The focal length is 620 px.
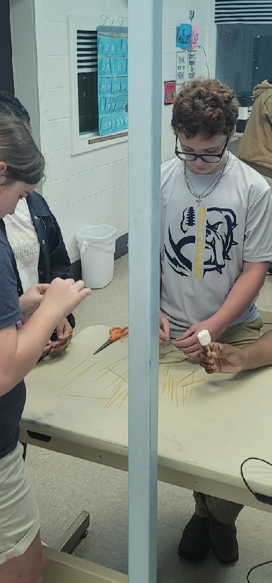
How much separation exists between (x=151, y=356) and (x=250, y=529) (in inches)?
53.2

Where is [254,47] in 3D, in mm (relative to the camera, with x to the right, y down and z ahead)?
(1184, -2427, 5945)

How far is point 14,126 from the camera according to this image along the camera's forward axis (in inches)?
48.1

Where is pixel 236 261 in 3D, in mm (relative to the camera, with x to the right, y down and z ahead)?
(282, -84, 1723)

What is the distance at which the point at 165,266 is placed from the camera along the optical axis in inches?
69.9

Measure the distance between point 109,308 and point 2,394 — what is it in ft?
9.55

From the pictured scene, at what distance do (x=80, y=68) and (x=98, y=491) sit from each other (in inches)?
107

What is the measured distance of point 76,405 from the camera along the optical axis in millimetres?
1451

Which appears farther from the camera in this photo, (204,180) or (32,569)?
(204,180)

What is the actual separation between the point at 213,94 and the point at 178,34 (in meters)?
4.08

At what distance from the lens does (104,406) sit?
4.75ft

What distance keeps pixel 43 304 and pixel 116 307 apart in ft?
9.33

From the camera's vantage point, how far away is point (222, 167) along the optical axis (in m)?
1.70

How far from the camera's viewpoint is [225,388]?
1516 mm

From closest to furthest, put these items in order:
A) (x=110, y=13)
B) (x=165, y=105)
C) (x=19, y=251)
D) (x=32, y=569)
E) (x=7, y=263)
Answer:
1. (x=7, y=263)
2. (x=32, y=569)
3. (x=19, y=251)
4. (x=110, y=13)
5. (x=165, y=105)

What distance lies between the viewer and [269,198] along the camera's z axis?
1691 mm

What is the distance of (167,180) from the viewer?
1756 mm

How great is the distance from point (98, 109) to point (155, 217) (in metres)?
3.47

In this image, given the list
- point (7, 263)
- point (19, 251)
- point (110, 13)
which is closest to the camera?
point (7, 263)

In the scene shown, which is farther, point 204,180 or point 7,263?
point 204,180

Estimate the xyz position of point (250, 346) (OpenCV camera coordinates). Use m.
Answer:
(0.29, 0.14, 1.60)

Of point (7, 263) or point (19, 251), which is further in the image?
point (19, 251)

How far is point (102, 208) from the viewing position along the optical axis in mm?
4558
